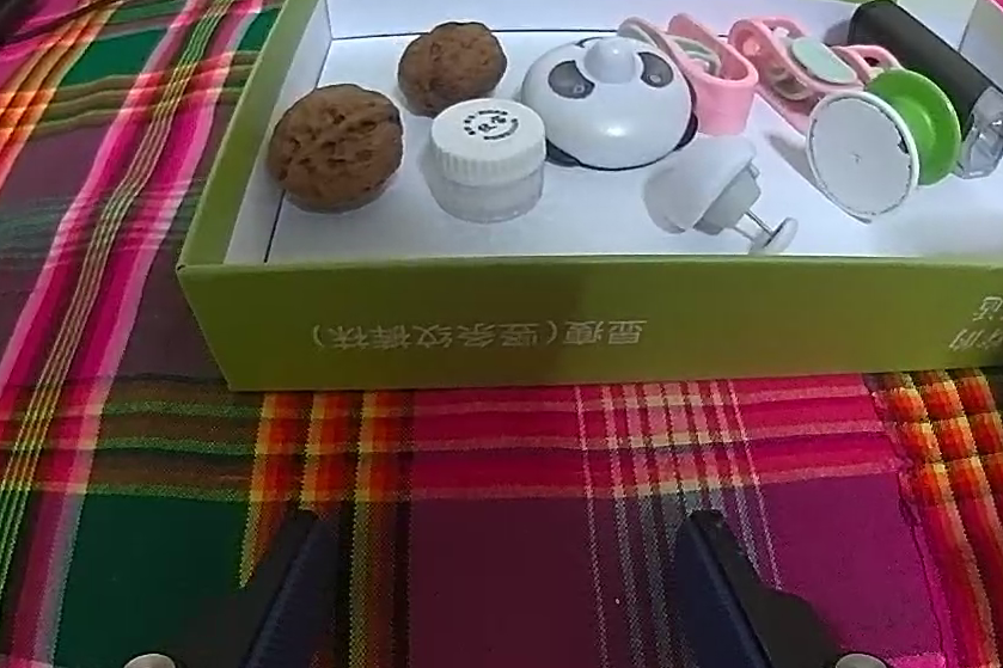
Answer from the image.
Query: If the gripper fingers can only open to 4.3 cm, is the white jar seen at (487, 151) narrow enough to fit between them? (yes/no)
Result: yes
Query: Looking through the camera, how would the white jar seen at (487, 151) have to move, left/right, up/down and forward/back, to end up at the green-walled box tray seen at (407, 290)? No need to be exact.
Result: left by 1 cm; down by 3 cm; back by 4 cm
